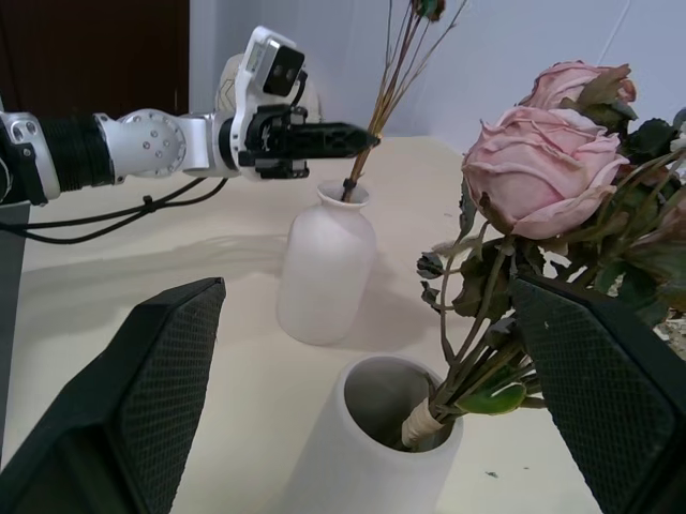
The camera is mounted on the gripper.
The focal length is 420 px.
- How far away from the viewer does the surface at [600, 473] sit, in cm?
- around 7.0 centimeters
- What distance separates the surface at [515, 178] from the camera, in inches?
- around 5.1 inches
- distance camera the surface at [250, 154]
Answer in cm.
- around 34.8 centimeters
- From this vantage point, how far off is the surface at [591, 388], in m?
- around 0.072 meters
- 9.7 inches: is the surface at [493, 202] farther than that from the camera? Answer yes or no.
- no
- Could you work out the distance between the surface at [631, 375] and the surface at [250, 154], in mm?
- around 324 millimeters
